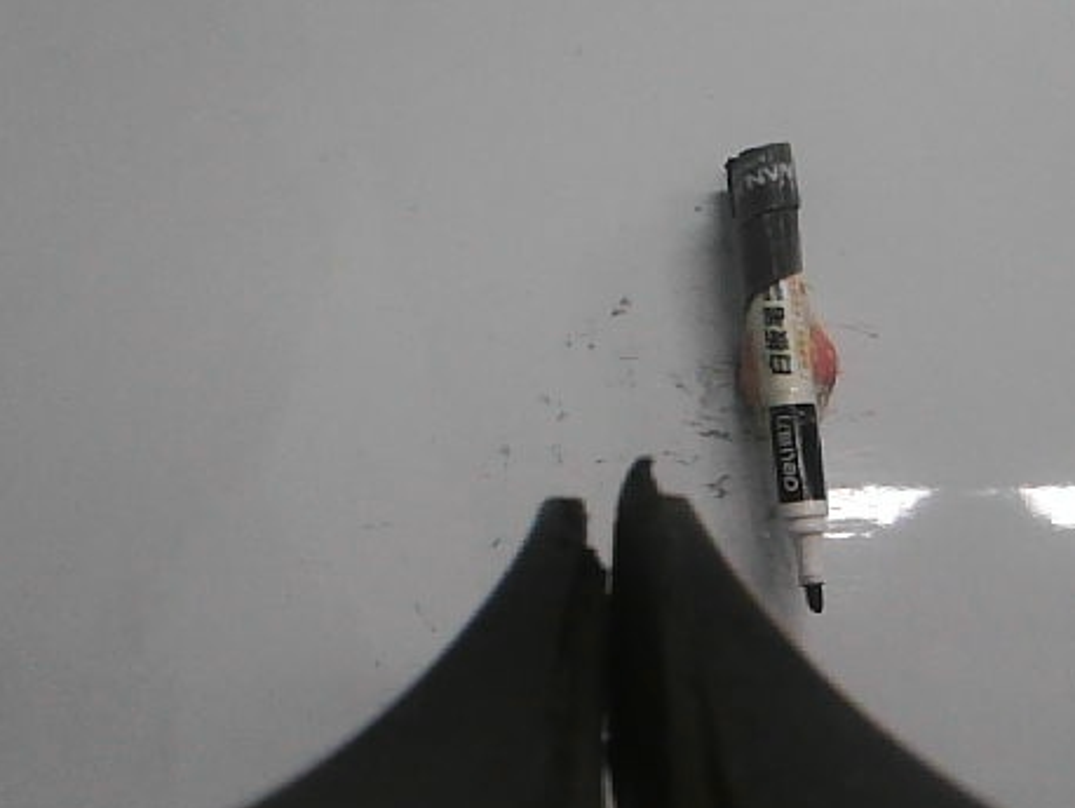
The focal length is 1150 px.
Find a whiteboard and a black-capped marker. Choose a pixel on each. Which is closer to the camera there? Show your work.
Whiteboard: at (224, 158), depth ≈ 38.6 cm
Black-capped marker: at (782, 358), depth ≈ 33.3 cm
Depths: 33.3 < 38.6
Answer: black-capped marker
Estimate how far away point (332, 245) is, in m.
0.38
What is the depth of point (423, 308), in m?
0.37
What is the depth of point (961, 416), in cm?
35.3
